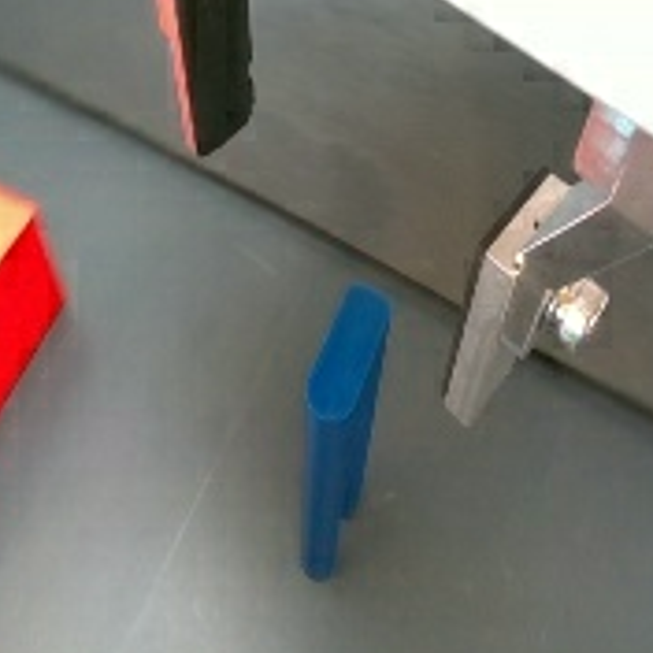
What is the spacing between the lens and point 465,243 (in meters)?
0.30

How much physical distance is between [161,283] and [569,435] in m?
0.22

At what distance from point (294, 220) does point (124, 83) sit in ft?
0.42

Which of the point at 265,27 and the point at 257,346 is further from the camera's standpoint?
the point at 265,27

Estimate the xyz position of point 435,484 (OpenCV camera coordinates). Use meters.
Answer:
(0.050, 0.054, 0.266)

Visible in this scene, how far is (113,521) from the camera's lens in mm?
249

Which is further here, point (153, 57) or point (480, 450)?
point (153, 57)

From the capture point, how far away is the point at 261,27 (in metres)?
0.32

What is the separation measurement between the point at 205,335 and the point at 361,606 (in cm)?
12.8

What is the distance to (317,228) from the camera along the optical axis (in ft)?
1.07

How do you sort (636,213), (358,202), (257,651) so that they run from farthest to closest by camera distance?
1. (358,202)
2. (257,651)
3. (636,213)

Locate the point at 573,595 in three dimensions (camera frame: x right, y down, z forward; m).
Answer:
(0.105, 0.086, 0.246)

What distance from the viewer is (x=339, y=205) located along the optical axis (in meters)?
0.32

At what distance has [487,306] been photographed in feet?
0.40

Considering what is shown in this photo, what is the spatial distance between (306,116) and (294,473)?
0.15 meters

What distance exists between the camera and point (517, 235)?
0.382 ft

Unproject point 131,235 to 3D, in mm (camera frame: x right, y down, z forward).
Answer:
(-111, -39, 326)

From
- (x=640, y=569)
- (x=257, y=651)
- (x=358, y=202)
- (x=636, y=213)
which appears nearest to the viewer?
(x=636, y=213)

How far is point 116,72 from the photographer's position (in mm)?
356

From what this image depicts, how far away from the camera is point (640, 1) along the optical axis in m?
0.07

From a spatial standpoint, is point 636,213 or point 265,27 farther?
point 265,27

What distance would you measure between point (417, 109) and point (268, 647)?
0.21 meters

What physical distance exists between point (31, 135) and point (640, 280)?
35.3 centimetres
